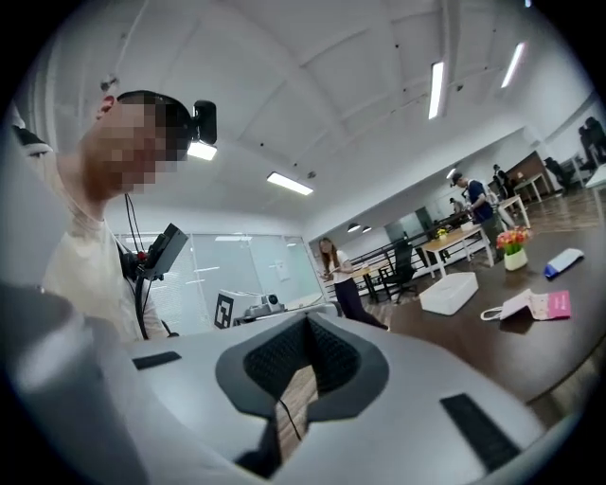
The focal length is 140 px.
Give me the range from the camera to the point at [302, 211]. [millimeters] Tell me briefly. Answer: The z-distance from the camera to the point at [302, 211] is 4918 millimeters.
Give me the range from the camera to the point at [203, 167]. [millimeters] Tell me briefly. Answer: The z-distance from the camera to the point at [203, 167] is 2171 millimeters.
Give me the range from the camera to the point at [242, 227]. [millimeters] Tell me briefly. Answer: The z-distance from the camera to the point at [242, 227] is 3052 millimeters.
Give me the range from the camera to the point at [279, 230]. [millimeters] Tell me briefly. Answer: The z-distance from the camera to the point at [279, 230] is 4046 millimeters.
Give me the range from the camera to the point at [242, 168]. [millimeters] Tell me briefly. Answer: The z-distance from the camera to the point at [242, 168] is 2703 millimeters.
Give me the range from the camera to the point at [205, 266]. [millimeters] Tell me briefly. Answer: The z-distance from the camera to the point at [205, 266] is 2091 millimeters.
